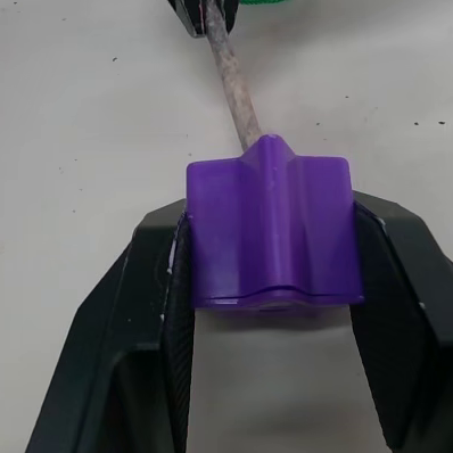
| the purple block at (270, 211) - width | 3.0 centimeters |
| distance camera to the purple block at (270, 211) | 7.5 centimeters |
